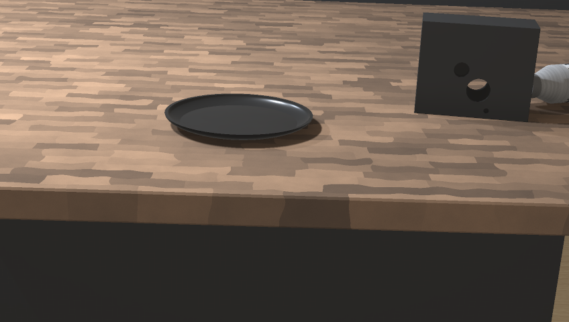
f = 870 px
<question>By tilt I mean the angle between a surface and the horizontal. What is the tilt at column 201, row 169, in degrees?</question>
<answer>~0°</answer>
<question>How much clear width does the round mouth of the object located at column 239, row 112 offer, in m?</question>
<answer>~0.153 m</answer>
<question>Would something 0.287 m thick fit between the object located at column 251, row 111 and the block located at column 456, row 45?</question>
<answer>no</answer>
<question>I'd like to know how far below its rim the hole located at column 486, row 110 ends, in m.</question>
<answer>~0.011 m</answer>
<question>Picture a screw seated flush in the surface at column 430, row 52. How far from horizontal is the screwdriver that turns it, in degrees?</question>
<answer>~0°</answer>
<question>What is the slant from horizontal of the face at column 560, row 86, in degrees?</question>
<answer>~84°</answer>
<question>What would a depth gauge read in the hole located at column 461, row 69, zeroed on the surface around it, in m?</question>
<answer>~0.012 m</answer>
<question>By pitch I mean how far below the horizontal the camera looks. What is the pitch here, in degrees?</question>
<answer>~19°</answer>
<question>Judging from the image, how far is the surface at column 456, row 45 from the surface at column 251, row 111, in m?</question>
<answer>~0.242 m</answer>
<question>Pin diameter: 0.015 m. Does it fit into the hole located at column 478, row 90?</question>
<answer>yes</answer>
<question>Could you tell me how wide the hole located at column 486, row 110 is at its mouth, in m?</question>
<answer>~0.006 m</answer>
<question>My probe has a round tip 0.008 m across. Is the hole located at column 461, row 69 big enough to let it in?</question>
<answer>yes</answer>
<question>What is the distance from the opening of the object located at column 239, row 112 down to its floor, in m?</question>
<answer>~0.010 m</answer>
